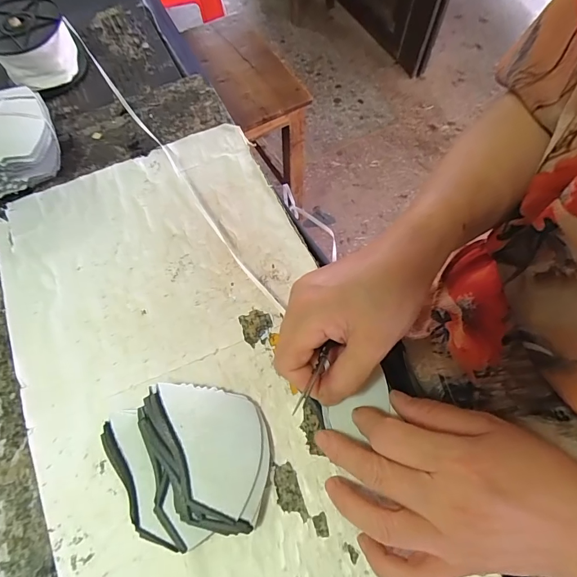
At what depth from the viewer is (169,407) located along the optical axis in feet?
0.843

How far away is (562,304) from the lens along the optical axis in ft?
0.868

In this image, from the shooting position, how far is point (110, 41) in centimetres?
48.3

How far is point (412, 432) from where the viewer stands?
0.742ft

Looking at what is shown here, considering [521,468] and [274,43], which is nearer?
[521,468]

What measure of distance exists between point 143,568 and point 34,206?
0.327 meters

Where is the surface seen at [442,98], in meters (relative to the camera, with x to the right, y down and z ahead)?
(0.570, -0.710, 1.502)

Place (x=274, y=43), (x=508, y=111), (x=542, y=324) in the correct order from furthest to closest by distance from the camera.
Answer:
(x=274, y=43)
(x=508, y=111)
(x=542, y=324)

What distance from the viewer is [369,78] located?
5.122 feet

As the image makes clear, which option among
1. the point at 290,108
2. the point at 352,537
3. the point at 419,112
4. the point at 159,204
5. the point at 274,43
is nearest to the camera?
the point at 352,537

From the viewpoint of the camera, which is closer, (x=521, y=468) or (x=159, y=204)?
(x=521, y=468)

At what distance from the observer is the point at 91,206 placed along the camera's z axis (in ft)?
1.192

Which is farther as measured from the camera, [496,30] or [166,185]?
[496,30]

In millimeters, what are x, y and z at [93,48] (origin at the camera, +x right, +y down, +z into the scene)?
(-248, -303, 484)

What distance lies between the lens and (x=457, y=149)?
310 millimetres

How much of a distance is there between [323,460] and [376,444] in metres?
0.050

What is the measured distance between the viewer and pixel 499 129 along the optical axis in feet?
0.995

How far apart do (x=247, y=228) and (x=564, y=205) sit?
0.756 feet

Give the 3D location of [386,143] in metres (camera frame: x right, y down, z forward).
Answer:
(0.346, -0.516, 1.420)

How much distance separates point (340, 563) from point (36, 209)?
15.43 inches

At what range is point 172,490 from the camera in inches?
9.65

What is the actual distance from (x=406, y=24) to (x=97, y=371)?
5.354 feet

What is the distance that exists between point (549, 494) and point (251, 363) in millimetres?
193
